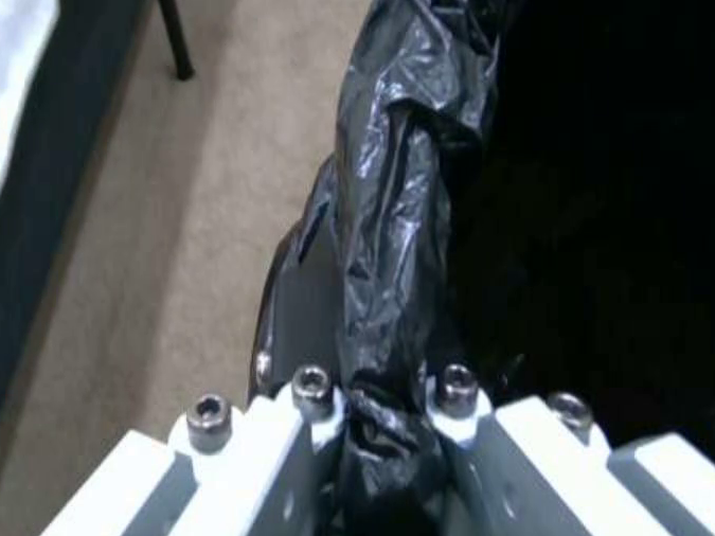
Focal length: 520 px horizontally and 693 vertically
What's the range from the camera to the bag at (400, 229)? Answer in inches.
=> roughly 4.1 inches
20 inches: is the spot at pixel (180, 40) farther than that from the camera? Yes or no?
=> yes
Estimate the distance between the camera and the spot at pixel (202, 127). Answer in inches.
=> roughly 27.9 inches
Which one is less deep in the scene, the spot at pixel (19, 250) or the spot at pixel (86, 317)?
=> the spot at pixel (19, 250)
